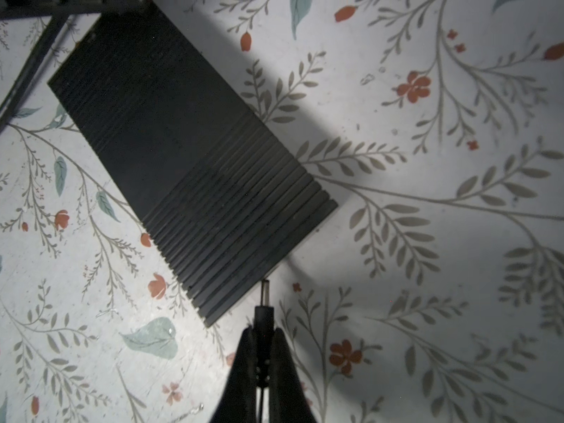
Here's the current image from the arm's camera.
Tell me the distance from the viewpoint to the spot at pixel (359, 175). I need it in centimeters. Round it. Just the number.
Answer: 11
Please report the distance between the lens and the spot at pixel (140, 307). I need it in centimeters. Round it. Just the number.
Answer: 12
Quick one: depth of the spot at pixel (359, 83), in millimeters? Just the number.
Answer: 112
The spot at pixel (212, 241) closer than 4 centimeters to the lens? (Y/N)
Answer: N
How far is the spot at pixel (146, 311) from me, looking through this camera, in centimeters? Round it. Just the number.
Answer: 12
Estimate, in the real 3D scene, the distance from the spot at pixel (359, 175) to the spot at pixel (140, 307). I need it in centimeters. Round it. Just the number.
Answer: 13
